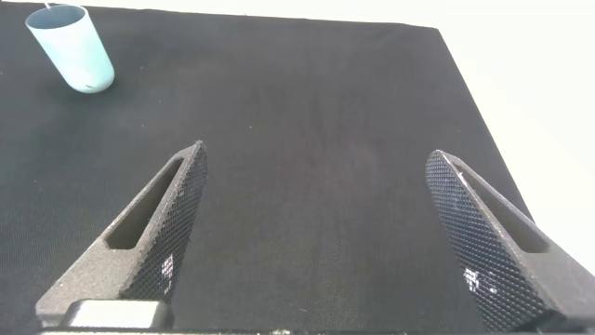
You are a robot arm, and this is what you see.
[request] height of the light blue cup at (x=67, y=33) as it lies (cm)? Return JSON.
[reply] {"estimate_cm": 10.5}
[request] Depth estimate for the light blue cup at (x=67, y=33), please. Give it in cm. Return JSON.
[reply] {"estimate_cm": 37.6}
